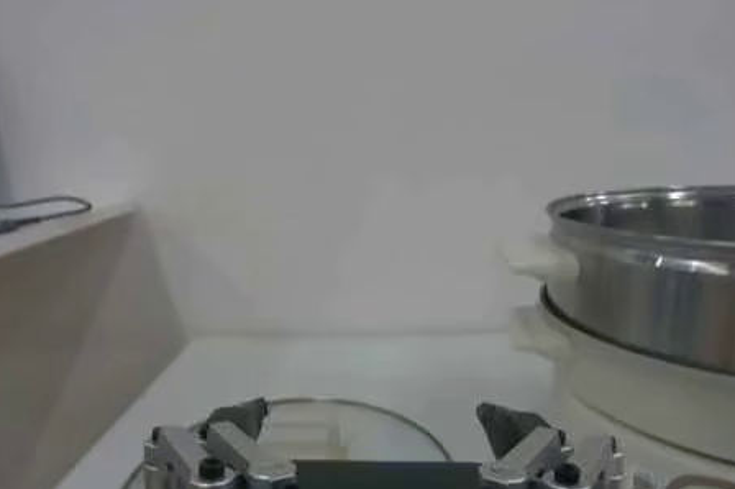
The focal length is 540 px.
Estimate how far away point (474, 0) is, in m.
0.632
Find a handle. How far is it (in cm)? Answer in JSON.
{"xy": [538, 260], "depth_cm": 37.5}
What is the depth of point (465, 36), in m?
0.643
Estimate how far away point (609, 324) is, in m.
0.338
